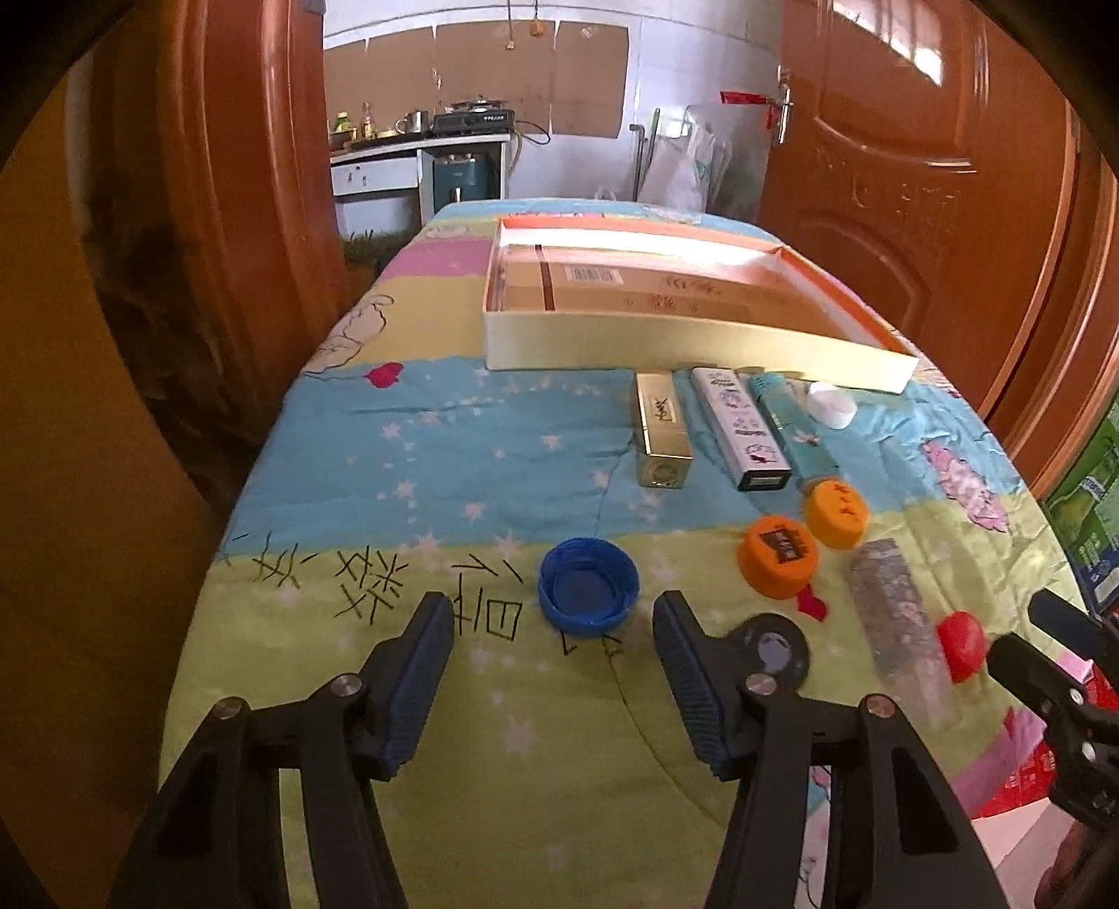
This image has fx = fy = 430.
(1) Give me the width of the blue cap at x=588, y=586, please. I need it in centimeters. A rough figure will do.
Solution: 3 cm
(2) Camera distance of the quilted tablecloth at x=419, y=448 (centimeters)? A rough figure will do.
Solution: 17 cm
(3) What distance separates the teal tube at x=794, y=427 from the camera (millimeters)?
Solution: 186 mm
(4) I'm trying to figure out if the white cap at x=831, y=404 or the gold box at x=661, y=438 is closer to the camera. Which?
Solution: the gold box
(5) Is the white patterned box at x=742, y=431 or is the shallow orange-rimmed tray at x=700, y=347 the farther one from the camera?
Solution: the shallow orange-rimmed tray
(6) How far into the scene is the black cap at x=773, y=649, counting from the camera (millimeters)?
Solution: 112 mm
